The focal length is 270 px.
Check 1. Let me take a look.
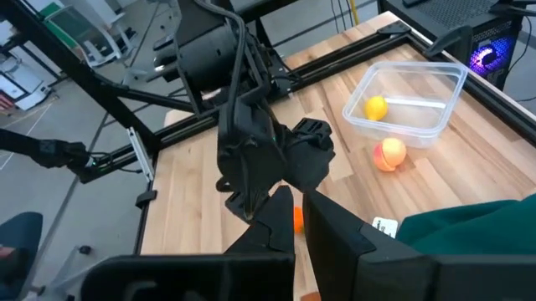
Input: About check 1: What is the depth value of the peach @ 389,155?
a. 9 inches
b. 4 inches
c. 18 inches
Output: c.
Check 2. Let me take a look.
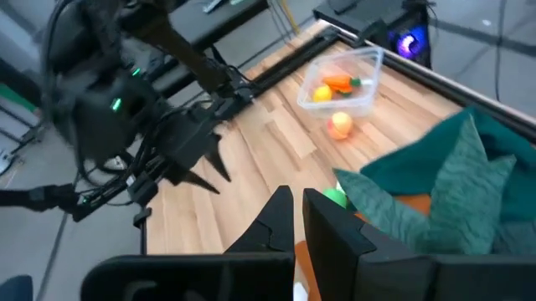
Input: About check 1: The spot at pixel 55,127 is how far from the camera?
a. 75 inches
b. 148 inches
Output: b.
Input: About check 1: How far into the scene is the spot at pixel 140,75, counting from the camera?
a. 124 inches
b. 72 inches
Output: a.
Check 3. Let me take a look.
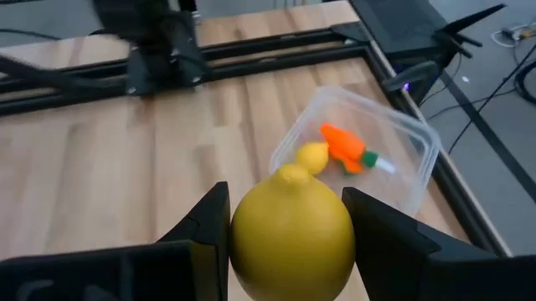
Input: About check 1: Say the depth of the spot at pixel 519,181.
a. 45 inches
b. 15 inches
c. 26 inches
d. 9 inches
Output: b.
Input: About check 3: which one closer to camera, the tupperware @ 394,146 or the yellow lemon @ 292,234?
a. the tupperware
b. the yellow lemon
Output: b.
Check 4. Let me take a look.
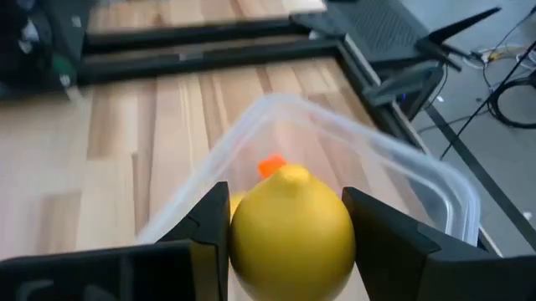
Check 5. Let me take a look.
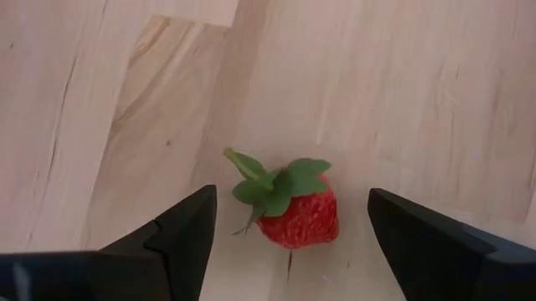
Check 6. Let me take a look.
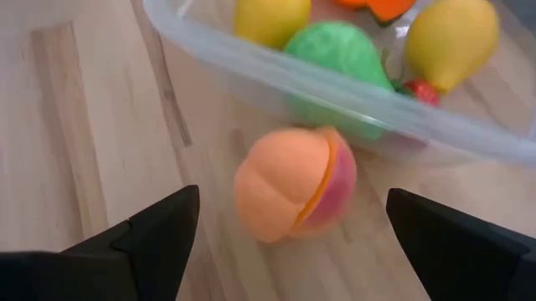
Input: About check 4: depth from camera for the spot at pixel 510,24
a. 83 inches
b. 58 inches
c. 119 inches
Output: a.
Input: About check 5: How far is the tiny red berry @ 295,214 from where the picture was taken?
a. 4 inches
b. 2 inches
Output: a.
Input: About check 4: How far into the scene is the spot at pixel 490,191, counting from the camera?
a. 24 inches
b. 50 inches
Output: b.
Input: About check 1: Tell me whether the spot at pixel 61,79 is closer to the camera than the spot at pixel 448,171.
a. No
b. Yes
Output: a.
